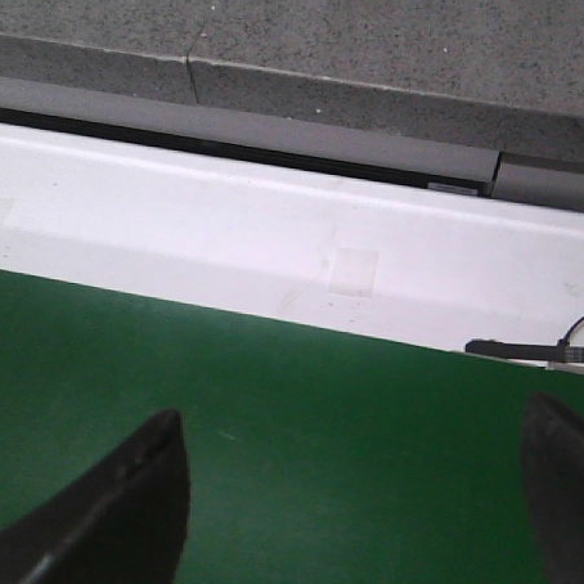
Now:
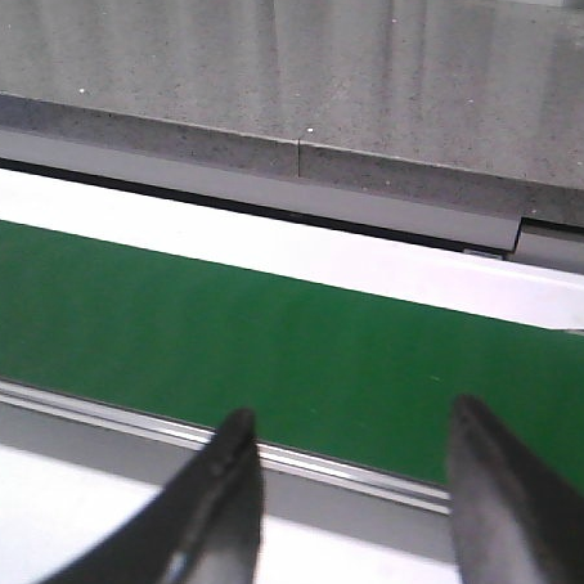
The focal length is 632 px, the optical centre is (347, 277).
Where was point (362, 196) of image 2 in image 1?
[287, 123]
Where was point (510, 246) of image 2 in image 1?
[487, 178]
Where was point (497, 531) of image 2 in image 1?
on the gripper
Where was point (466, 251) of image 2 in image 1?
[430, 186]
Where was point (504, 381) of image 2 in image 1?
[464, 467]
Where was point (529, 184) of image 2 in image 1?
[510, 111]
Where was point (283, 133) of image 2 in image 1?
[165, 43]
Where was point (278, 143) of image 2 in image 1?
[159, 61]
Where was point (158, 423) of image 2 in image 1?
out of view
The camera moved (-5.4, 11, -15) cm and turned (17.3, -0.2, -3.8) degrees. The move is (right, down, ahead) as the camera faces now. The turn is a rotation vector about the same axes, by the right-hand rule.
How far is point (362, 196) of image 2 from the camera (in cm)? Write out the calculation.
Same point in image 1: (287, 123)
Lens distortion: small
Without the rotation = (287, 123) rotated by (-17.3, 0.2, 3.8) degrees = (295, 313)
Parallax in y = 313 - 196 = 117 px
Pixels from centre = 313 - 277 = 36 px
Depth = (focal length * move down - pixels from centre * move ahead) / parallax = (632 * 11 - 36 * (-15)) / 117 = (6952 - (-540)) / 117 = 7492 / 117 = 64.0 cm
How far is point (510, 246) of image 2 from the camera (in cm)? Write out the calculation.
Same point in image 1: (487, 178)
Lens distortion: small
Without the rotation = (487, 178) rotated by (-17.3, 0.2, 3.8) degrees = (489, 380)
Parallax in y = 380 - 246 = 134 px
Pixels from centre = 380 - 277 = 103 px
Depth = (focal length * move down - pixels from centre * move ahead) / parallax = (632 * 11 - 103 * (-15)) / 134 = (6952 - (-1545)) / 134 = 8497 / 134 = 63.4 cm
